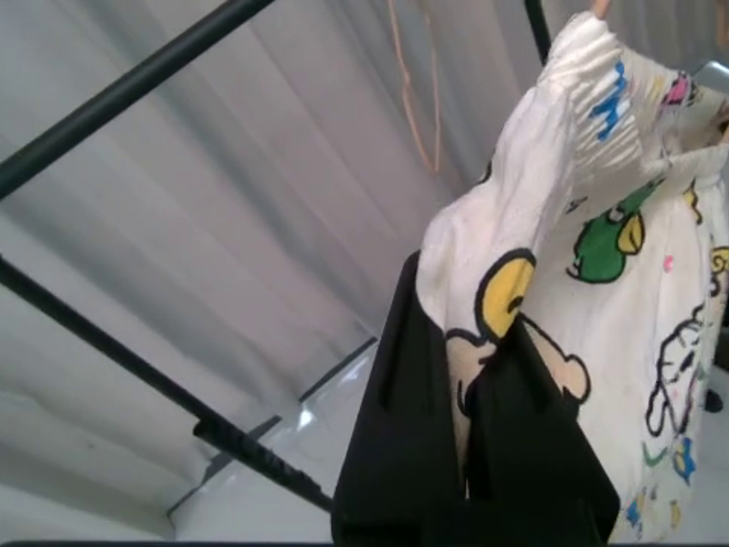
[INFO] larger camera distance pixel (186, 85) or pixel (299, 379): pixel (299, 379)
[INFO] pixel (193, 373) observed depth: 1.45 meters
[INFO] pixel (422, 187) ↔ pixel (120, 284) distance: 0.88 meters
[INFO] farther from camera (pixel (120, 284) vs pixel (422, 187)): pixel (422, 187)
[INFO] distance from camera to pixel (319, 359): 1.65 meters
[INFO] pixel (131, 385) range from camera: 1.42 meters
